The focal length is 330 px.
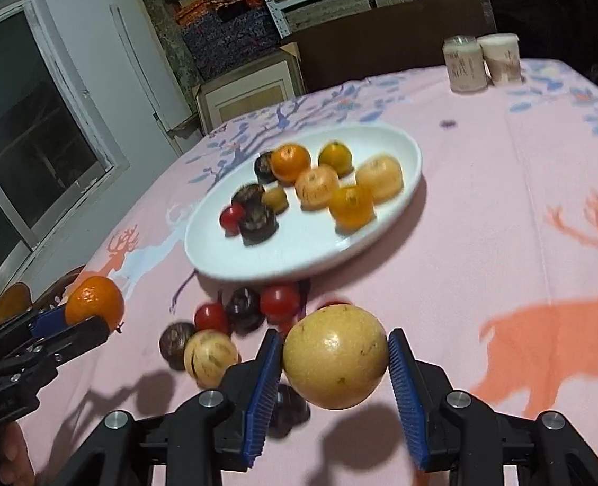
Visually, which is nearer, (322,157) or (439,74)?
(322,157)

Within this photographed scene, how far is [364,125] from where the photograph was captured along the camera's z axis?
375 mm

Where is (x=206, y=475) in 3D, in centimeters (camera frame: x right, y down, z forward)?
(-2.1, 4.8, 5.3)

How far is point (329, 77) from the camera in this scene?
4.407 ft

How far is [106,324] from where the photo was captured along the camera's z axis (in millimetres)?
174

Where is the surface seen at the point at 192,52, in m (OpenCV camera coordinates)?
(-0.650, -1.103, 1.596)

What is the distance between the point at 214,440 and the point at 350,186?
0.742 feet

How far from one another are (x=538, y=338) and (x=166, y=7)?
209.3 cm

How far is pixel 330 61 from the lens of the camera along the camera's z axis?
51.07 inches

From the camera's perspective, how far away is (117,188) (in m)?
1.38

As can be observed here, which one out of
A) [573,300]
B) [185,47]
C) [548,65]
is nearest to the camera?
[573,300]

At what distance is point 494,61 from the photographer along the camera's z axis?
0.39m

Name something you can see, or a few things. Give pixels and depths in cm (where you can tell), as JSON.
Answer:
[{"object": "yellow round fruit", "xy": [336, 358], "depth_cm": 10.6}, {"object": "striped yellow fruit", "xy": [210, 358], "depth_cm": 21.0}, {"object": "plate", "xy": [303, 255]}]

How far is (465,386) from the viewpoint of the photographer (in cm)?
14.9

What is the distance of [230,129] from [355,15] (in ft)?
2.88

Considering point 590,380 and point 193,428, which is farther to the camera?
point 590,380

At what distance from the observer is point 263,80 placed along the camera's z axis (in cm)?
142.4

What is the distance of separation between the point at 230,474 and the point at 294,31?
161.1 centimetres
